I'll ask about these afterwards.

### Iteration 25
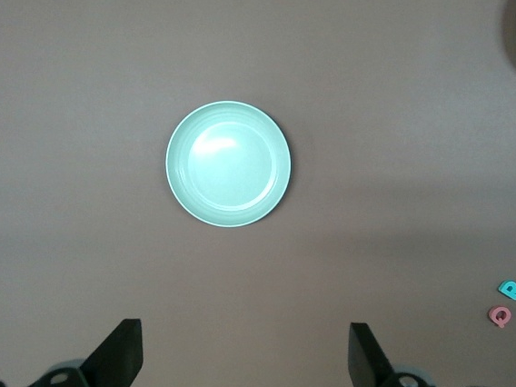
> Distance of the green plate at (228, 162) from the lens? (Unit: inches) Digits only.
23.0
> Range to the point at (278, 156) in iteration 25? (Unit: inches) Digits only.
22.5

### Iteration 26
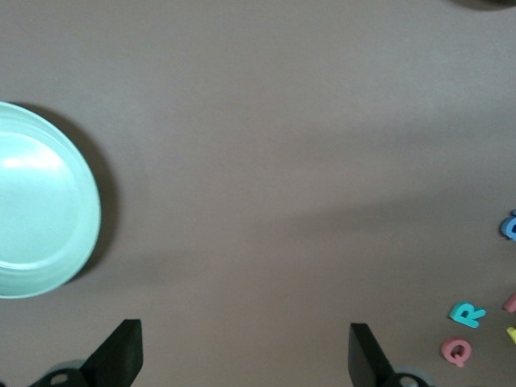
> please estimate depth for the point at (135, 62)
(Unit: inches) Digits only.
13.9
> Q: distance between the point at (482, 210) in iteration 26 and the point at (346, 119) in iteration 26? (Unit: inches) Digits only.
7.4

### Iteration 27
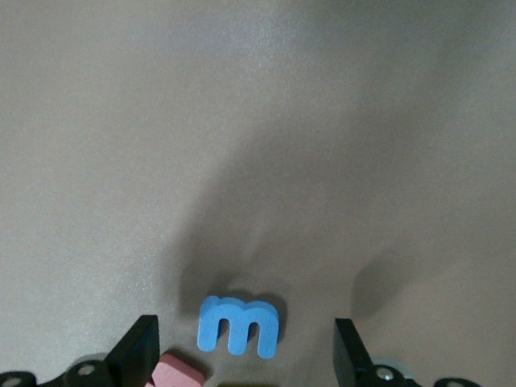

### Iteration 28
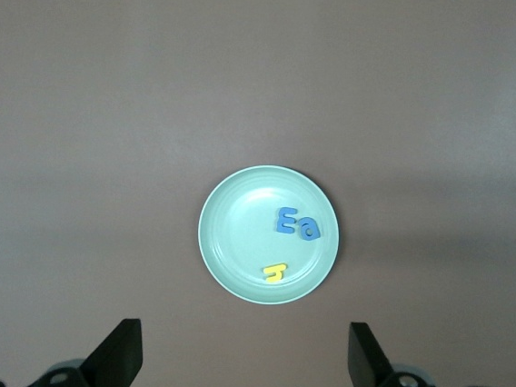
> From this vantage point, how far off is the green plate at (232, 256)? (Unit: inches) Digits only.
20.8
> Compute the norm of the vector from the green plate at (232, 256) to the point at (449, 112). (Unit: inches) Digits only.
14.3
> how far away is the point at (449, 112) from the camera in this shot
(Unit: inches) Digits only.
18.3
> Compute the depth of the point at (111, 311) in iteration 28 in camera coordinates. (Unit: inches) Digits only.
22.6
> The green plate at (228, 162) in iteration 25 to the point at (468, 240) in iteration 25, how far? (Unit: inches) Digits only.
16.7
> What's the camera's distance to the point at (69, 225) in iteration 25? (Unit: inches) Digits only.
24.4
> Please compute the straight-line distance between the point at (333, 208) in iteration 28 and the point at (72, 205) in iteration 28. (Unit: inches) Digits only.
16.1
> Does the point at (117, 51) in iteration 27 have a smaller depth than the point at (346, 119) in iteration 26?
Yes.
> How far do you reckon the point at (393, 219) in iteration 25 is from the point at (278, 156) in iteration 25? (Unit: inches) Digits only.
8.7
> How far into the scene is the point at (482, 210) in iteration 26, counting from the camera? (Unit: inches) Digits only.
15.2
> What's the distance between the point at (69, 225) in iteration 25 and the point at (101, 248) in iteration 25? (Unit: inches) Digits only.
2.7
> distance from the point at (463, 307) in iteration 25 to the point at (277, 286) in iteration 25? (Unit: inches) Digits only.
12.8
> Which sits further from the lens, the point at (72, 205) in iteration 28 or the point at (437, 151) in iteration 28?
point at (72, 205) in iteration 28
